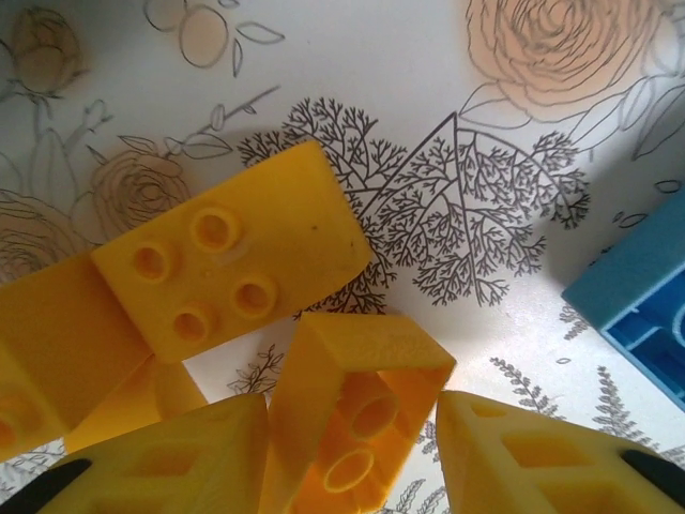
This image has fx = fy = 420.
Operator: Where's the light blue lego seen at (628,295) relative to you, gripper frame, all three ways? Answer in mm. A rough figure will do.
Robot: right: 54 mm / up: 30 mm / forward: 1 mm
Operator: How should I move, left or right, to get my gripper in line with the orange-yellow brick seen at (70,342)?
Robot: left
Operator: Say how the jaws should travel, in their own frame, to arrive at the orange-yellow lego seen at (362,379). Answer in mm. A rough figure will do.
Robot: right: 1 mm / up: 14 mm / back: 6 mm
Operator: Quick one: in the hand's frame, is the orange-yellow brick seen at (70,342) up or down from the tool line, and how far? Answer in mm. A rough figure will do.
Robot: up: 17 mm
